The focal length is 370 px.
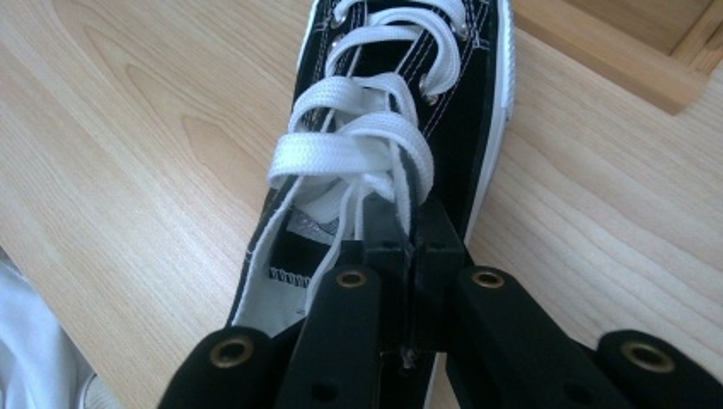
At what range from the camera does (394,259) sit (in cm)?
8.0

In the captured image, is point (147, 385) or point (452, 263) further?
point (147, 385)

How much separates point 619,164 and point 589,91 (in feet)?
0.143

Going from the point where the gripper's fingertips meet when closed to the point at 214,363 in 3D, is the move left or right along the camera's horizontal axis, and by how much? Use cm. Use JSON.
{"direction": "left", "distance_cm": 3.1}

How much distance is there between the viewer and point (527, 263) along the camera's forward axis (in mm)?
182

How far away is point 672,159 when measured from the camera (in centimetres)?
18.6

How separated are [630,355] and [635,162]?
17.2cm

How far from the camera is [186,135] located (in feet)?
0.727

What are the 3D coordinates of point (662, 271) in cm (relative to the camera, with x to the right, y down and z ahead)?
(14.3, 3.2, 17.4)

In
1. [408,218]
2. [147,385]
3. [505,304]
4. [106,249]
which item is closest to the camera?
[505,304]

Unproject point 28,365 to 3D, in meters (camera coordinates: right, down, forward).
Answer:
(-0.213, 0.104, 0.236)

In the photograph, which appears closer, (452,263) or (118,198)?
(452,263)

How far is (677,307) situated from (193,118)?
0.894 ft

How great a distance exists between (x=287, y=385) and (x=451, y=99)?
0.354ft

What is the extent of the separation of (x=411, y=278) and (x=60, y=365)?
0.270 meters

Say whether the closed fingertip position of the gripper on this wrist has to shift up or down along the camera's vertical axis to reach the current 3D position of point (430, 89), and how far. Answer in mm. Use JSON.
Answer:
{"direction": "up", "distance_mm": 46}

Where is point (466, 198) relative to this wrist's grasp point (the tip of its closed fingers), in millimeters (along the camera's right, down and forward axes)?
(27, -8, 15)

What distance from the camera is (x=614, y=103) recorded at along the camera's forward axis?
0.197m

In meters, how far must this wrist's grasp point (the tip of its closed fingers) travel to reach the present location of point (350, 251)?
0.029

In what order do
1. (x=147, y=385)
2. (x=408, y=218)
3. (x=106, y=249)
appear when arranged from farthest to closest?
(x=106, y=249) > (x=147, y=385) > (x=408, y=218)

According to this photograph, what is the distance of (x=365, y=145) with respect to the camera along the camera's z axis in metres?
0.104

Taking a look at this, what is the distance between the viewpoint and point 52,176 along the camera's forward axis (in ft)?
0.738

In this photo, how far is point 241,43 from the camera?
23.4 cm

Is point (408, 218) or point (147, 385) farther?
point (147, 385)

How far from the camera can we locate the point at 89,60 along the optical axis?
0.800 ft

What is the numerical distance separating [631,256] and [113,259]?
27.2 cm

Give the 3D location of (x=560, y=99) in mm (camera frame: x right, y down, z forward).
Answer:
(109, -57, 201)
